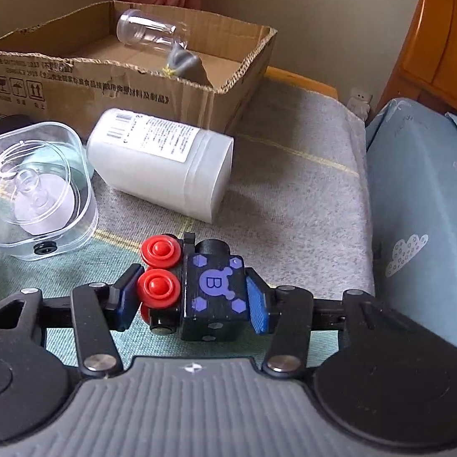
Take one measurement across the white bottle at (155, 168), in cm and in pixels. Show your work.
Real size ≈ 5.2 cm
Edges: (145, 200), (171, 120)
Apparent size = √((171 - 145)² + (200 - 120)²) = 84 px
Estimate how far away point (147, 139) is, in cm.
17.3
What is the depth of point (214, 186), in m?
0.163
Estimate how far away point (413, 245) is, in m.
0.487
